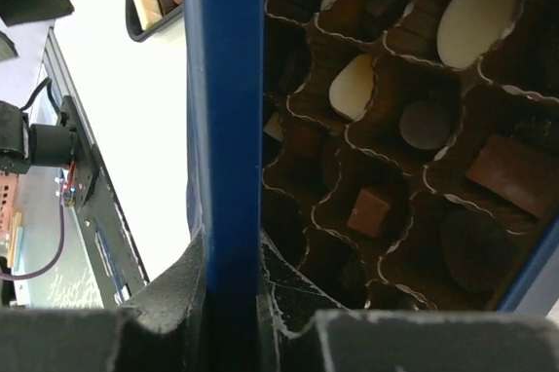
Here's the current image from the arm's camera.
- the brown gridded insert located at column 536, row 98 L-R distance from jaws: right: 10 cm
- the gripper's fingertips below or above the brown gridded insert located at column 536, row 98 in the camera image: below
